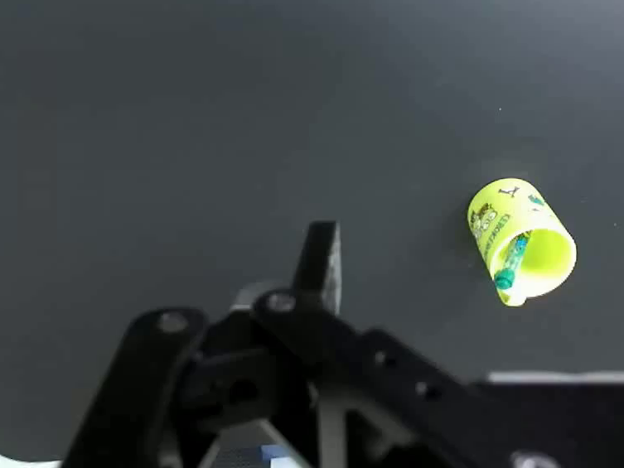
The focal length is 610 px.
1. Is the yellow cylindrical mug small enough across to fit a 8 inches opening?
Yes.
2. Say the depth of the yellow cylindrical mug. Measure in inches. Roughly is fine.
23 inches.
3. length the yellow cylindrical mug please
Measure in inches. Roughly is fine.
5 inches.
